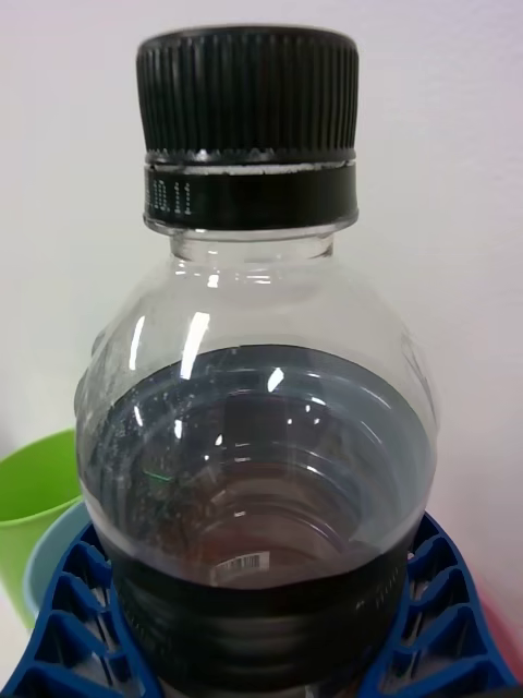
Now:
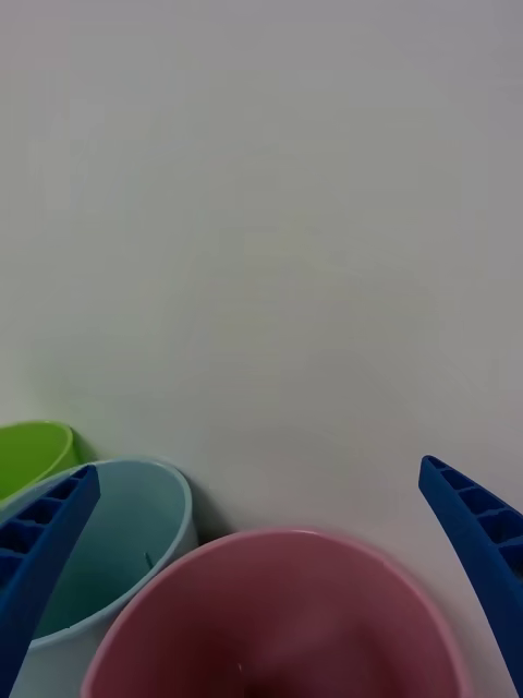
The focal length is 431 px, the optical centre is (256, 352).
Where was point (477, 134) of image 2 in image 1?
out of view
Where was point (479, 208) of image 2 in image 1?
out of view
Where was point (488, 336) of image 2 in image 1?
out of view
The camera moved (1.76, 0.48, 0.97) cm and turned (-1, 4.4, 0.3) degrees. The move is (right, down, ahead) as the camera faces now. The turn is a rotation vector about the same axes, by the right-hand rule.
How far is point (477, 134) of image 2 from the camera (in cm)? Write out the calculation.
In image 1: out of view, so can't triangulate
Depth ≈ 14.7 cm
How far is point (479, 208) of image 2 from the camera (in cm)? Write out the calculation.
In image 1: out of view, so can't triangulate
Depth ≈ 15.5 cm
